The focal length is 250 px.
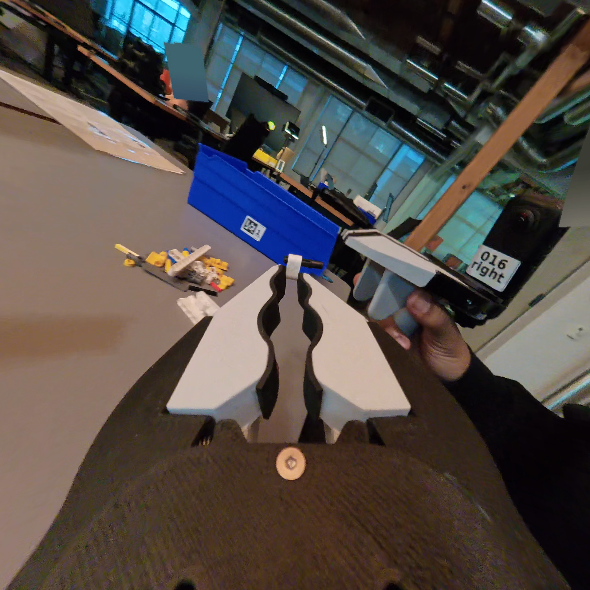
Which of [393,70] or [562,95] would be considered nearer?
[562,95]

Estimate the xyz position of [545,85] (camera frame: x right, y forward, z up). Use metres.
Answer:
(2.050, 2.025, 1.716)

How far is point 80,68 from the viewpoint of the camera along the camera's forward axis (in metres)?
3.637

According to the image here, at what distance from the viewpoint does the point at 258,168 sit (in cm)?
394.1

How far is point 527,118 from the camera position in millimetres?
2110

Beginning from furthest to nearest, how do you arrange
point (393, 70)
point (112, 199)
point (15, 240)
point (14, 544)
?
point (393, 70), point (112, 199), point (15, 240), point (14, 544)

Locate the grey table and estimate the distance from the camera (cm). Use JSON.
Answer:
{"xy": [64, 287], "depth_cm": 18.1}

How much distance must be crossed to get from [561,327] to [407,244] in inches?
60.59

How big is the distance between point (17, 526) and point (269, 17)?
6.743 m

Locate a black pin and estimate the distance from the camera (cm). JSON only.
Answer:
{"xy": [311, 263], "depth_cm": 14.8}

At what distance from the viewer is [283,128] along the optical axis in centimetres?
358.6

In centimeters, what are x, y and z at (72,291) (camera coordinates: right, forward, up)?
(-16.3, 18.2, 0.3)

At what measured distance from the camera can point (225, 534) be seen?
0.041 metres

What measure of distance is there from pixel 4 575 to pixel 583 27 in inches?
141.46

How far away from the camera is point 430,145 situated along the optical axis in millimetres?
4978

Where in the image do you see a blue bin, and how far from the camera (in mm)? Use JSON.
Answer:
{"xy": [261, 210], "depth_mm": 431}

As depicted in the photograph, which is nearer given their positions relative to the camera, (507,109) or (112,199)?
(112,199)

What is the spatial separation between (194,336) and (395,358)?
0.068 metres

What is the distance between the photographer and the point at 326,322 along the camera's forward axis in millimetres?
94

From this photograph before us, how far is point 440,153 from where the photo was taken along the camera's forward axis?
4.958 m
